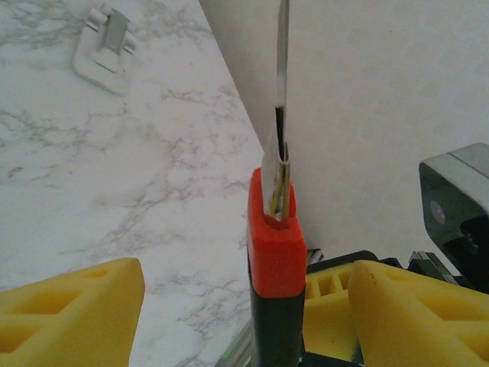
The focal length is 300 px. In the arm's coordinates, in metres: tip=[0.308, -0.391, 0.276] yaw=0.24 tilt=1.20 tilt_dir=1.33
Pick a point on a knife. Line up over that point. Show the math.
Knife: at (276, 260)
Going straight down, the gripper lands at: (11, 304)
Error right in the picture ~ -0.018 m (as if seen from straight overhead; perspective puts the point's pixel right of the landing spot)
Error up in the picture ~ -0.002 m
Picture right, in the arm's axes = (cos(yaw), sin(yaw)) = (cos(0.24), sin(0.24)) = (0.971, 0.238)
Picture up, in the arm's axes = (-sin(yaw), cos(yaw)) = (-0.238, 0.971)
Move = error right * picture right + error up * picture up = -0.018 * (0.971, 0.238) + (-0.002) * (-0.238, 0.971) = (-0.017, -0.006) m
Goal = tip + move = (0.308, -0.391) + (-0.017, -0.006) = (0.291, -0.397) m
Length of the move = sqrt((-0.017)**2 + (-0.006)**2) = 0.018 m
Already lined up (within 0.02 m)? 0.018 < 0.02, so yes
